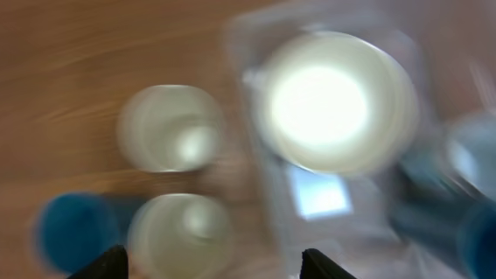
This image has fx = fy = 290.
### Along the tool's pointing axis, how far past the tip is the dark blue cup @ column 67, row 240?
It's 18.8cm.

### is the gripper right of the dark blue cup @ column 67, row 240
Yes

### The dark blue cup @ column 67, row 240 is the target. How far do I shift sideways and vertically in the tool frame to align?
Shift 17.9cm left and 16.3cm down.

